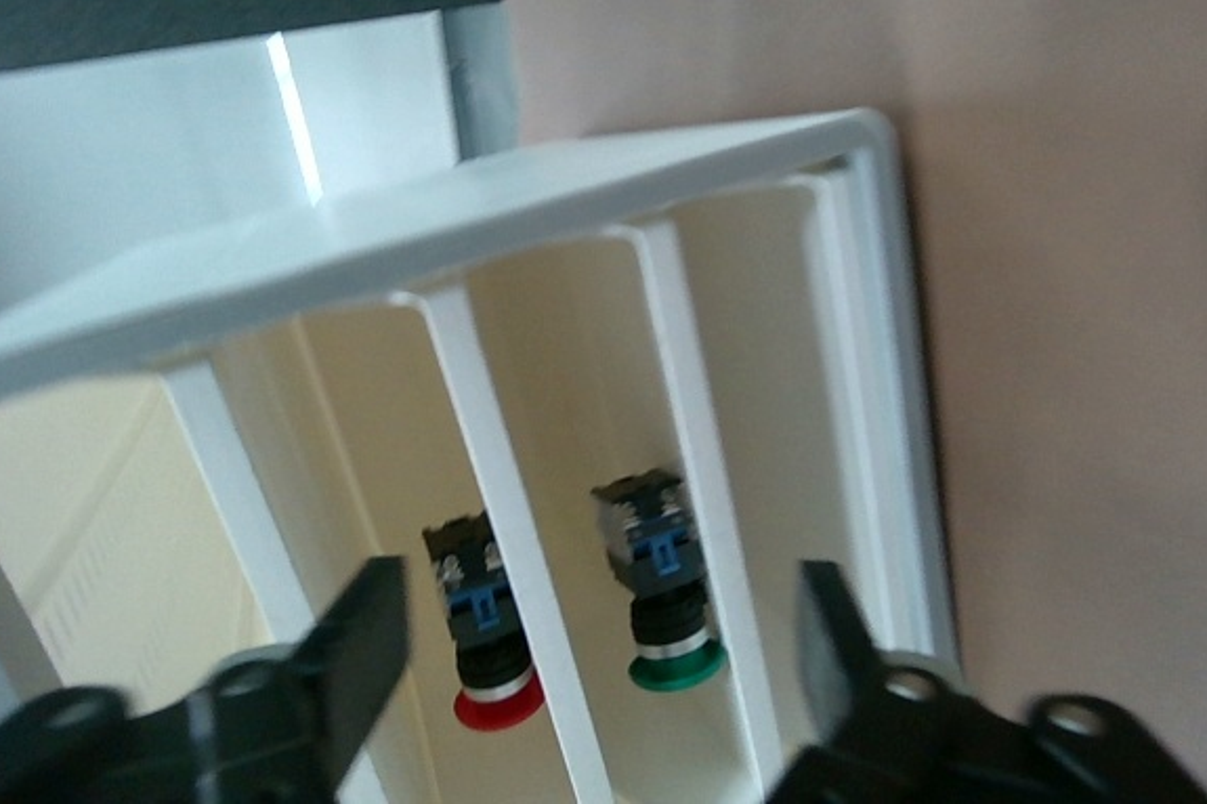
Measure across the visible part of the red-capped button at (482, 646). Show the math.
True size ≈ 8.2 cm
Opposite edges: (445, 522), (506, 727)
Apparent size = sqrt((506 - 445)^2 + (727 - 522)^2) = 214 px
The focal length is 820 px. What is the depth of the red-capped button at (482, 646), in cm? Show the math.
Depth = focal length * true size / apparent size = 820 * 8.2 / 214 = 31.4 cm
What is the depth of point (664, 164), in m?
0.243
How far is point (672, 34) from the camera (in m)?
0.410
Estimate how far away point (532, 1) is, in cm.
59.1
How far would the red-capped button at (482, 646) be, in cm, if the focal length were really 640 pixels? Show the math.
Depth = focal length * true size / apparent size = 640 * 8.2 / 214 = 24.5 cm
